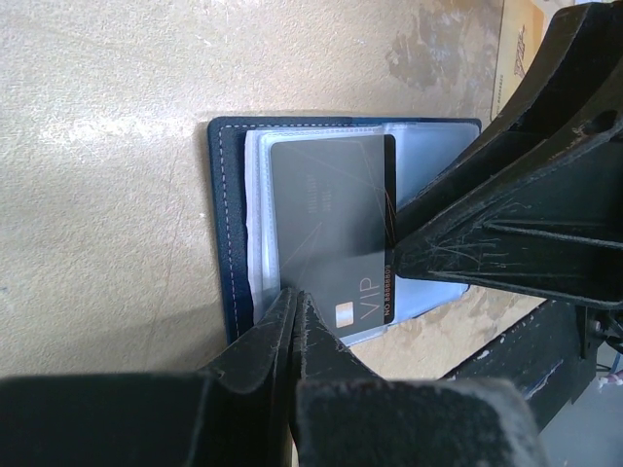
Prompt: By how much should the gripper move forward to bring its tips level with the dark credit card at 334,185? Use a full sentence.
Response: Measured along the approach axis, the fingertips are short of the dark credit card at 334,185 by 34 mm.

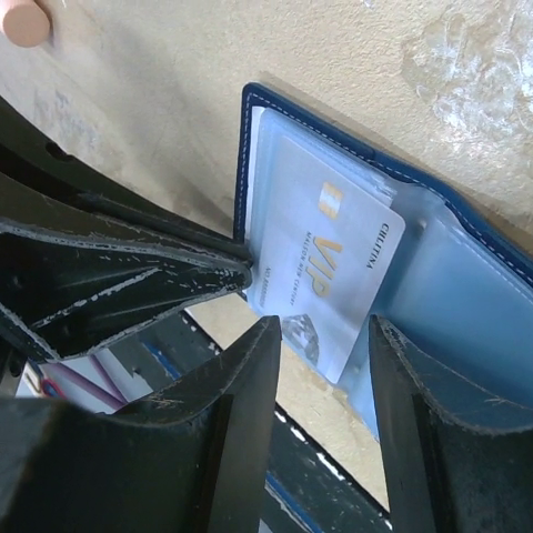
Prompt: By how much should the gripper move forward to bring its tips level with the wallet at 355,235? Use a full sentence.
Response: Measured along the approach axis, the fingertips are short of the wallet at 355,235 by 17 mm.

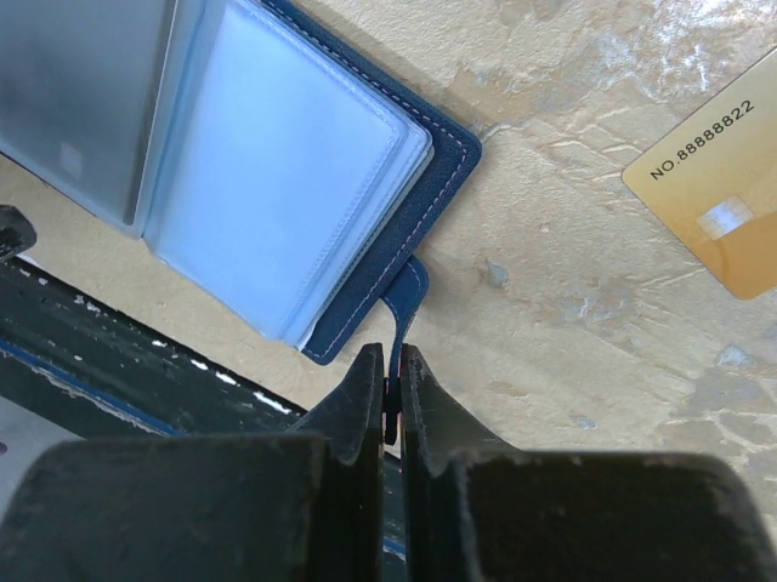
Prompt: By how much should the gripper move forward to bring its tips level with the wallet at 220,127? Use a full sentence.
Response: Measured along the approach axis, the fingertips are short of the wallet at 220,127 by 41 mm.

